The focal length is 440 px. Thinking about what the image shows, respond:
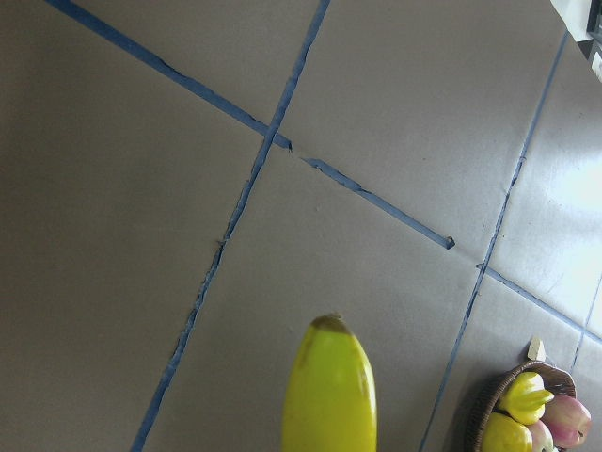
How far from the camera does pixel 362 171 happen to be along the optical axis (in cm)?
47.0

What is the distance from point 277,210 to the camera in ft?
1.359

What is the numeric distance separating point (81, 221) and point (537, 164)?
2.098 feet

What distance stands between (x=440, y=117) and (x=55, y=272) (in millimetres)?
440

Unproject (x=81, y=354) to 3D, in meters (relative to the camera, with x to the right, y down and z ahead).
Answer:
(-0.167, 0.095, 0.331)

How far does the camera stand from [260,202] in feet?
1.320

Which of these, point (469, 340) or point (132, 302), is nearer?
point (132, 302)

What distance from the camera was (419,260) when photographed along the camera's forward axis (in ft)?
1.780

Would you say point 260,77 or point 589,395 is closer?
point 260,77

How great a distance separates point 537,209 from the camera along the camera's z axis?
2.261 ft

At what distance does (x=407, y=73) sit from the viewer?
48.9 centimetres

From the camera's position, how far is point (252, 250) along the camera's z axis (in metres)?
0.405

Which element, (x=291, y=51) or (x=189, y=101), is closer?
(x=189, y=101)

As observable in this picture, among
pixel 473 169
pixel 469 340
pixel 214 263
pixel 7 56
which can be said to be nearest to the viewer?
pixel 7 56

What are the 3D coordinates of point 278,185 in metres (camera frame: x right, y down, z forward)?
(-0.021, -0.041, 0.412)

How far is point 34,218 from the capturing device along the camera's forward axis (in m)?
0.302

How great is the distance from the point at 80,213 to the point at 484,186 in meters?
0.502

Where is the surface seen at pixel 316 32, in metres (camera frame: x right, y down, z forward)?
(0.014, -0.185, 0.413)

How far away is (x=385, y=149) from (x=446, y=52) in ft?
0.493

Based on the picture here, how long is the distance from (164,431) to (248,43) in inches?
13.47

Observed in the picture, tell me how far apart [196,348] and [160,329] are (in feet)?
0.129

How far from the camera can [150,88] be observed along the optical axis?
33.5 centimetres

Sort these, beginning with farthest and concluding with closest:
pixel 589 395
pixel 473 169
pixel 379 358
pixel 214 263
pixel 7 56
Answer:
pixel 589 395 → pixel 473 169 → pixel 379 358 → pixel 214 263 → pixel 7 56
